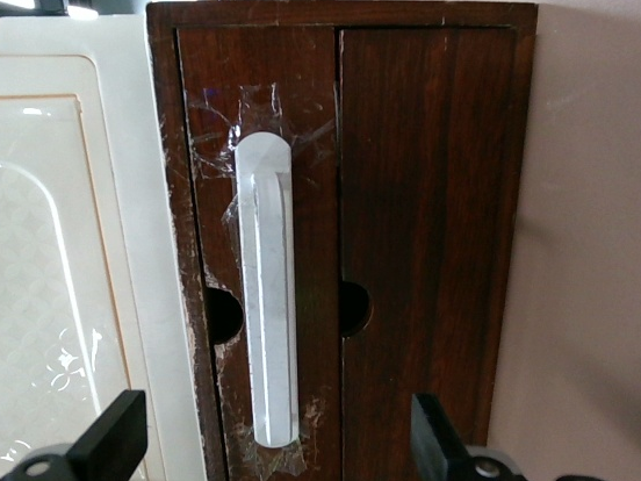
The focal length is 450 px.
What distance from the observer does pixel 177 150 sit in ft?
0.77

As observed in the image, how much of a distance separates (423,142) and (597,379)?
153 mm

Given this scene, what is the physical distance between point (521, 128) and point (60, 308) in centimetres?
29.2

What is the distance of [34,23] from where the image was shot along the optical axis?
21.4cm

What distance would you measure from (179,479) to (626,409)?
279mm

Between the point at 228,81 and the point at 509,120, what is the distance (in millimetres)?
161

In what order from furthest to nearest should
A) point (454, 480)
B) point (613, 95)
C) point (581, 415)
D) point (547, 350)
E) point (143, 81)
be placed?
point (547, 350) → point (581, 415) → point (143, 81) → point (613, 95) → point (454, 480)

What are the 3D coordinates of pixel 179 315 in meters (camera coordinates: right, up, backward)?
(-0.086, -0.046, -0.274)

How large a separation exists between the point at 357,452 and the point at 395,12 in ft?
0.94

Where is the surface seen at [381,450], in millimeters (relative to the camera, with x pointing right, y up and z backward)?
(44, -152, -330)

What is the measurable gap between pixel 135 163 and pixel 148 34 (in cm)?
6.6

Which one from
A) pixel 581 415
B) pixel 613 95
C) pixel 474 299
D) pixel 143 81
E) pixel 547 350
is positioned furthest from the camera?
pixel 474 299

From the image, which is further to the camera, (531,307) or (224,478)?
(224,478)

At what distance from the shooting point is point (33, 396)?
27.7 centimetres

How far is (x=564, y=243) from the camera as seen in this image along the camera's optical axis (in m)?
0.25

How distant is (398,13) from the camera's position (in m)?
0.23

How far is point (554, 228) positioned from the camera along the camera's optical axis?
0.25m

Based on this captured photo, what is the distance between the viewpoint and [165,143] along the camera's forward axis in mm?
232

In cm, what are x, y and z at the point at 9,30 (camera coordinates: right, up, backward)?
(-15.1, 10.2, -21.2)

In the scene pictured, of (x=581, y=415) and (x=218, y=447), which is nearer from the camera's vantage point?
(x=581, y=415)

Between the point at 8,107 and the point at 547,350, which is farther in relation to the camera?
the point at 547,350

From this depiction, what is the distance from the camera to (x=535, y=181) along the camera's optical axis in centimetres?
26.4

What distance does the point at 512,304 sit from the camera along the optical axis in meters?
0.30
